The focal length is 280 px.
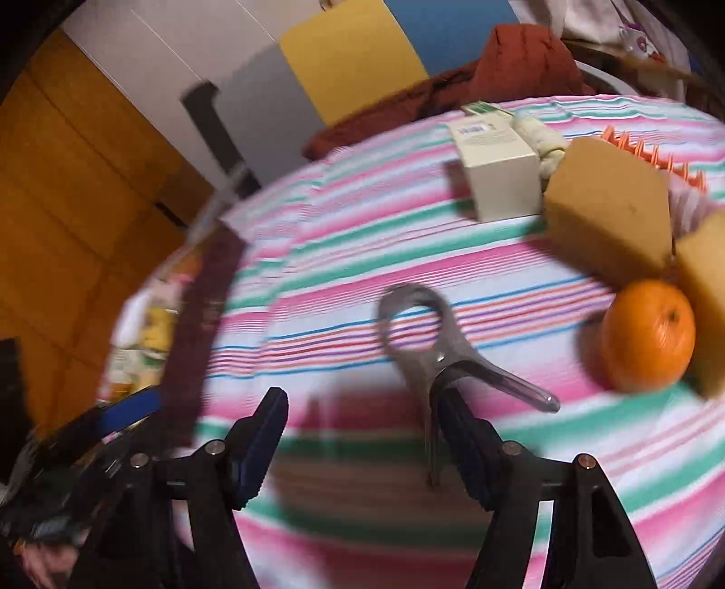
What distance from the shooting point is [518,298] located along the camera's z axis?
141 mm

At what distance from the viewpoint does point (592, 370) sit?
9.9cm

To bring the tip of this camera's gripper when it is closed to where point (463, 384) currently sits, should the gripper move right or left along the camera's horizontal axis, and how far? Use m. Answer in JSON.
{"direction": "right", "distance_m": 0.051}

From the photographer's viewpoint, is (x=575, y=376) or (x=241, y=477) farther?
(x=575, y=376)

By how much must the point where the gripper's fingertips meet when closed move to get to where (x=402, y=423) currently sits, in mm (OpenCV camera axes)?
(20, 18, 6)

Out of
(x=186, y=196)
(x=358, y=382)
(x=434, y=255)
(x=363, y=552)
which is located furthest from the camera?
(x=186, y=196)

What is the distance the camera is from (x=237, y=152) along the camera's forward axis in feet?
3.17

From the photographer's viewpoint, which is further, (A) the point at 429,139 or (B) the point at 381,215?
(A) the point at 429,139

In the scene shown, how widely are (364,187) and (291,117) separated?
0.77 metres

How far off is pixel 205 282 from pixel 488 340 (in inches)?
11.03

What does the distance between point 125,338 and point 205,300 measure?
0.617ft

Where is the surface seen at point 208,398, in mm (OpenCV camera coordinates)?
(-145, 77, 229)

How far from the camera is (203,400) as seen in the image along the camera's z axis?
0.23 m

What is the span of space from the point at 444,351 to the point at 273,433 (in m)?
0.09

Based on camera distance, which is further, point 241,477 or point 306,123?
point 306,123

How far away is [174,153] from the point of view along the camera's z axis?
41.98 inches

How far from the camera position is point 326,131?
76.2 cm

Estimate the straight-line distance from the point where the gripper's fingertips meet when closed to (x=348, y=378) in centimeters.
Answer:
3.8

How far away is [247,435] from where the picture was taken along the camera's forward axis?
8.0 cm

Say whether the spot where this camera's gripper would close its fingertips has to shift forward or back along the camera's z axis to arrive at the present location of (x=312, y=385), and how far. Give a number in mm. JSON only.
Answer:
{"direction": "forward", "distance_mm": 47}

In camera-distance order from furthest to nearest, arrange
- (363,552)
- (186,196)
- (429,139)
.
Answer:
(186,196), (429,139), (363,552)

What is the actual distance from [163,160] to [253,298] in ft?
4.66

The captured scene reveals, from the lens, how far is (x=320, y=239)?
26.7 centimetres

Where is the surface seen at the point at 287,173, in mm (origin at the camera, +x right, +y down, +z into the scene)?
(-281, -551, 941)

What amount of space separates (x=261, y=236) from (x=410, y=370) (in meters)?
0.29

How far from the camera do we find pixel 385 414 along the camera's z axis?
14.2cm

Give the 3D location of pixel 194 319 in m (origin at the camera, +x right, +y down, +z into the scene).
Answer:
(-0.170, 0.002, 0.248)
